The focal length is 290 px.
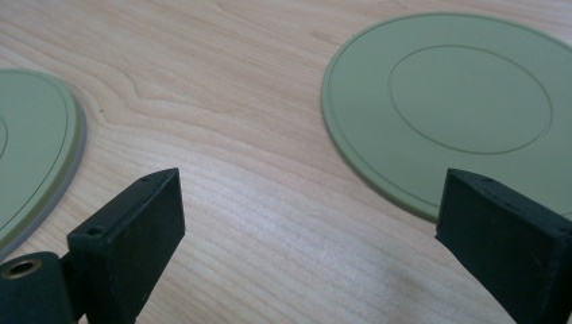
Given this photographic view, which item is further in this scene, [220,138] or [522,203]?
[220,138]

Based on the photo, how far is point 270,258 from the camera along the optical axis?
131 millimetres

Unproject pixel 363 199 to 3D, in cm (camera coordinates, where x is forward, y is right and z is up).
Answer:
(14.2, 3.8, -1.8)

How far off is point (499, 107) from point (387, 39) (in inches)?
3.13

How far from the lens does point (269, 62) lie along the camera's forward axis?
20.0 centimetres

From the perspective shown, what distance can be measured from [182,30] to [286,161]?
0.488 feet

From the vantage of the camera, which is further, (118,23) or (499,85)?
(118,23)

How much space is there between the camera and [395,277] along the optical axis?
0.12 m

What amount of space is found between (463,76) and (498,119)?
34 mm

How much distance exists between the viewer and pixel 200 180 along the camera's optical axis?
0.510 ft

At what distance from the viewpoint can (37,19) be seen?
10.01 inches

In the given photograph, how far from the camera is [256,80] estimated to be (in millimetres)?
192

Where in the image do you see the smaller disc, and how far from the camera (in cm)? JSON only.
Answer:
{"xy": [466, 101], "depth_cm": 16.2}

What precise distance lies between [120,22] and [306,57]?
0.16 m

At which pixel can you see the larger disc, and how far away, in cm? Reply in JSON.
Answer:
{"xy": [31, 155], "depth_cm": 16.2}

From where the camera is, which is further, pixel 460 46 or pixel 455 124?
pixel 460 46

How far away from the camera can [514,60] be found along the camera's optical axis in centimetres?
17.5

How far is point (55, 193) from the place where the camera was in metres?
0.15

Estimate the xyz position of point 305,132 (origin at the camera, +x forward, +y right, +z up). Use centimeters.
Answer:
(16.6, 1.1, 1.6)
